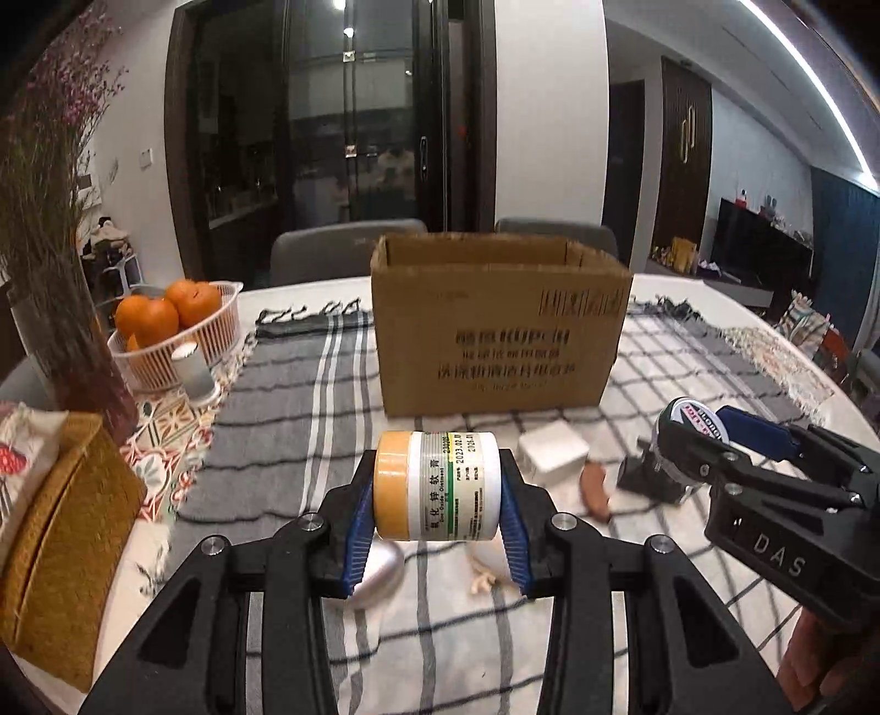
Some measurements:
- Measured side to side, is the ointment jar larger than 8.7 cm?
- no
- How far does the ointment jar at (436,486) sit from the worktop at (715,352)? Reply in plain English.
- The 3D distance between the worktop and the ointment jar comes to 61.2 cm.
